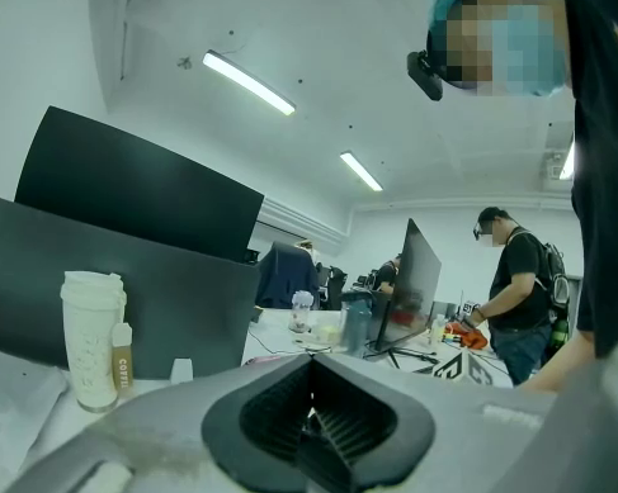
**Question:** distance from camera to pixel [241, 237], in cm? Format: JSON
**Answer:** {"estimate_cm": 53.2}

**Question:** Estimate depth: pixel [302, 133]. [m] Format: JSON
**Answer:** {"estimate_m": 3.123}

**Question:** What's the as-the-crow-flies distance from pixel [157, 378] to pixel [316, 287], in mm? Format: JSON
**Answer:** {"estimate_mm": 1211}

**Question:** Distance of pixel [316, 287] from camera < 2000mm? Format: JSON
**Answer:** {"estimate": true}

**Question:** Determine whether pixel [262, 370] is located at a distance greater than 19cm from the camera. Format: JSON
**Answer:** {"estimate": false}

